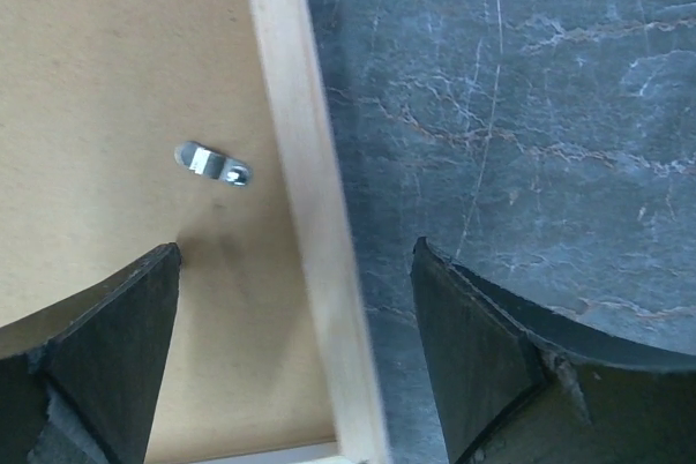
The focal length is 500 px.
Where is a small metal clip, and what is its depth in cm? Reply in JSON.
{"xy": [199, 158], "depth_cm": 15.8}
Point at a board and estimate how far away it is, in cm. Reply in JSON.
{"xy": [38, 49], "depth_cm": 15.5}
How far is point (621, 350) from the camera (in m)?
0.071
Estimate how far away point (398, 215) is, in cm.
15.9
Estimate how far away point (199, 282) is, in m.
0.165
